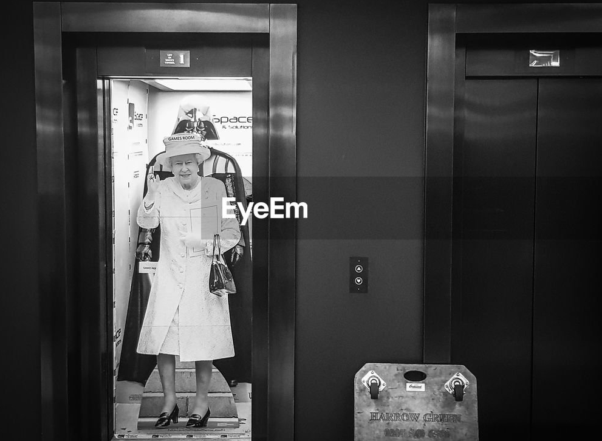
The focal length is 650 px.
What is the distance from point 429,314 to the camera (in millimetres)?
3387

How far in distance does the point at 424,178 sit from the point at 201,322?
4.82ft

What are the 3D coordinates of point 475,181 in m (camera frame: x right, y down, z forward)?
(0.97, -0.21, 3.56)

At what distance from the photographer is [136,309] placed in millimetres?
3692

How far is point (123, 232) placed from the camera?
12.0 ft

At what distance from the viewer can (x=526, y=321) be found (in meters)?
3.62

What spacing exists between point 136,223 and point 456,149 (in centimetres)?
182

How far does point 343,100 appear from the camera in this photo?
3.36 m

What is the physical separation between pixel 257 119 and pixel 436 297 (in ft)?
4.40

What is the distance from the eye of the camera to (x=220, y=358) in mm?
3670

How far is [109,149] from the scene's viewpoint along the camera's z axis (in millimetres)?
3606

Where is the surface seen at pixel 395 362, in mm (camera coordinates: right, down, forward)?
(502, 754, 3449)

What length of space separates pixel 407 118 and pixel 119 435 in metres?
2.41

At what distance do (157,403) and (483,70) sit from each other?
2.60 metres

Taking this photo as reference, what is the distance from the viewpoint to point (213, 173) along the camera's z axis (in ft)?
11.8

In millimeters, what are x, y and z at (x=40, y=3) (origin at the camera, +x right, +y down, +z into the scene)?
(-1333, -1113, 3331)

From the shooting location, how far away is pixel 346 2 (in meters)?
3.31

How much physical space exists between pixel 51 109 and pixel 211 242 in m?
1.08
